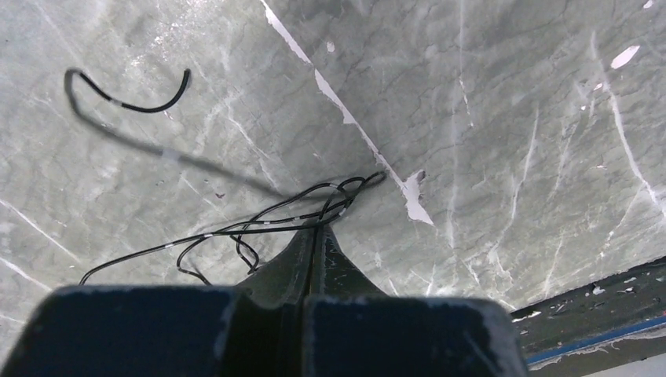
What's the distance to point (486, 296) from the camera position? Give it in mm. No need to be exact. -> 195
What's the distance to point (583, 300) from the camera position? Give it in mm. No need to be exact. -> 203
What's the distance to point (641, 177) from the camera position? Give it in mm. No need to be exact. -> 144
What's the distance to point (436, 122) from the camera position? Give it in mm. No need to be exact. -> 122
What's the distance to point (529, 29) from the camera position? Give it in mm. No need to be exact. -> 103
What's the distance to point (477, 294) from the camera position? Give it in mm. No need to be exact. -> 194
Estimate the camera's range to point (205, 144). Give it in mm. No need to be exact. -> 122
